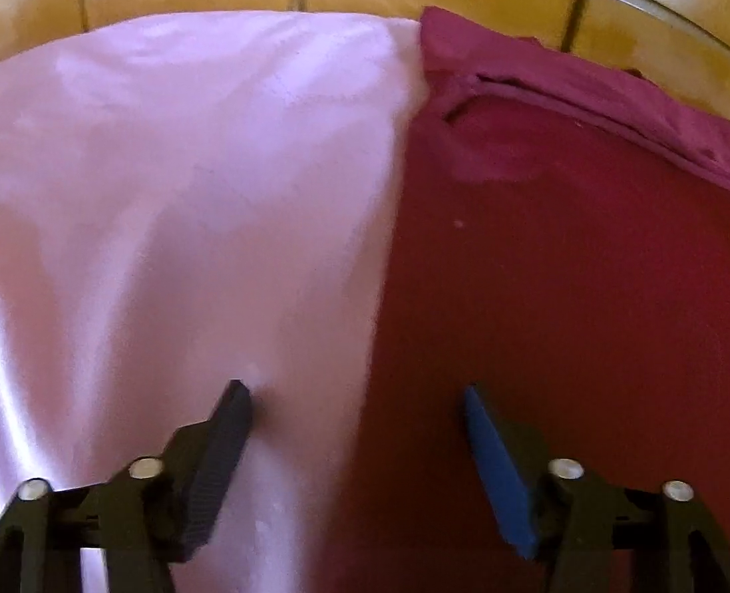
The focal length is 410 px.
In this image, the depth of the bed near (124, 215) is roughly 18.0 cm.
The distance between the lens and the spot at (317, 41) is 34.9 cm.
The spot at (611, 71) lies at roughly 28.8 cm from the camera.
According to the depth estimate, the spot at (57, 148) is 21.9 cm from the camera.
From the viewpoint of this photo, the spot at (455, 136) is 22.6 cm away.
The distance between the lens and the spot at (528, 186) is 20.7 cm.
